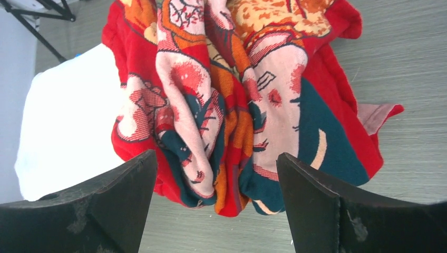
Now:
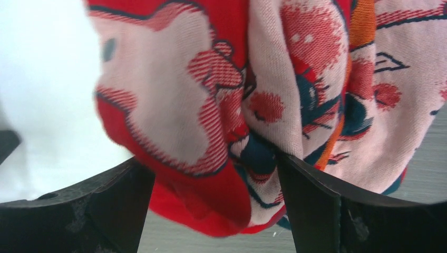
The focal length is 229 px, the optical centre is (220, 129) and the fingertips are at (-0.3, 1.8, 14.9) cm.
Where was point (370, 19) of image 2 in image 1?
[241, 55]
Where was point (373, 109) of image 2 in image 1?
[264, 106]
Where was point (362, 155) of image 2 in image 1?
[274, 139]
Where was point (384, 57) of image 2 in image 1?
[268, 74]
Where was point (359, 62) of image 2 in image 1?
[246, 80]
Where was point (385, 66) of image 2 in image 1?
[269, 79]
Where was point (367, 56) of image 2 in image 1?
[248, 75]
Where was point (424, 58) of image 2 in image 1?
[280, 69]
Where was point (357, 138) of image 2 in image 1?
[264, 128]
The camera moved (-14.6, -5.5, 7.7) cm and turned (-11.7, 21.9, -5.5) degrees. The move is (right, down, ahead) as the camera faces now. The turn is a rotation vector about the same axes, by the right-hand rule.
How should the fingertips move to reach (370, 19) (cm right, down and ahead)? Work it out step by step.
Match in image 1: (241, 55)
Lens distortion: small
Without the rotation = (241, 55) rotated by (11.7, -21.9, 5.5) degrees = (160, -7)
Disparity in x = 160 - 370 = -210 px
Pixels from centre = 160 - 220 = -60 px
Depth = (focal length · move right - pixels from centre · move ahead) / disparity = (229 · (-14.6) - (-60) · 7.7) / (-210) = (-3343.4 - (-462)) / (-210) = -2881.4 / (-210) = 13.7 cm
Right of the camera ≈ 9.1 cm
Down from the camera ≈ -6.7 cm
Offset = (right, down, depth) - fingertips = (9.1, -6.7, 13.7) - (-0.3, 1.8, 14.9) = (9.4, -8.5, -1.2) cm
Between the fingers? no
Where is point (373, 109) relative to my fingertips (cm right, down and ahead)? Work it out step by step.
Match in image 1: (264, 106)
Lens distortion: small
Without the rotation = (264, 106) rotated by (11.7, -21.9, 5.5) degrees = (180, 57)
Disparity in x = 180 - 373 = -193 px
Pixels from centre = 180 - 220 = -40 px
Depth = (focal length · move right - pixels from centre · move ahead) / disparity = (229 · (-14.6) - (-40) · 7.7) / (-193) = (-3343.4 - (-308)) / (-193) = -3035.4 / (-193) = 15.7 cm
Right of the camera = (x - centre x) · depth / focal length = (373 - 220) · 15.7 / 229 = 10.5 cm
Down from the camera = (y - centre y) · depth / focal length = (109 - 129) · 15.7 / 229 = -1.4 cm
Offset = (right, down, depth) - fingertips = (10.5, -1.4, 15.7) - (-0.3, 1.8, 14.9) = (10.8, -3.2, 0.8) cm
Between the fingers? no
